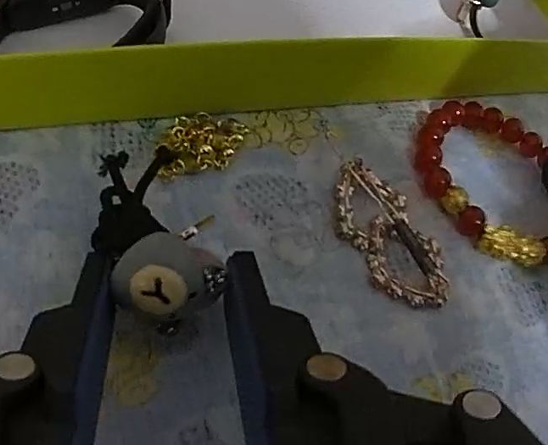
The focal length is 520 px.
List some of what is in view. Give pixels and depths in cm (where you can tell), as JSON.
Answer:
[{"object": "grey bear-face hair tie", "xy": [161, 288]}, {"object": "bracelet", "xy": [489, 186]}, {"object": "black fitness band", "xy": [76, 8]}, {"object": "lime green tray", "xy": [217, 80], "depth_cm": 14.9}]

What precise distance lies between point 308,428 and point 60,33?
0.511ft

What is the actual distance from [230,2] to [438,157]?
102mm

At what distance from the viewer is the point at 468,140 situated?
0.615ft

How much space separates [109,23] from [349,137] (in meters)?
0.10

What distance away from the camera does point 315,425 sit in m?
0.08

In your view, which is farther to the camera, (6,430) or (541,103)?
(541,103)

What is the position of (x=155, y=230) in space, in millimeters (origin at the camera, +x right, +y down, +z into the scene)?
(-29, 2, 126)

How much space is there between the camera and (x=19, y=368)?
7.5 centimetres

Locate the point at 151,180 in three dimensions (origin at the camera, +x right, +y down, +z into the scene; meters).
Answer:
(-0.034, -0.012, 0.141)

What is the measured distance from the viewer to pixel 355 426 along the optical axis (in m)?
0.07

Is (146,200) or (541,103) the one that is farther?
(541,103)

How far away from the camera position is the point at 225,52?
0.14 metres

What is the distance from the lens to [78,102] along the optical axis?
0.462 ft

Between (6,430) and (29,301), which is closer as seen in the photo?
(6,430)

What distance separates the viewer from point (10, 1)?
0.492 ft

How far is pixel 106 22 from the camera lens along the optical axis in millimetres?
174

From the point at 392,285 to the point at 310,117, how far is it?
0.06 m
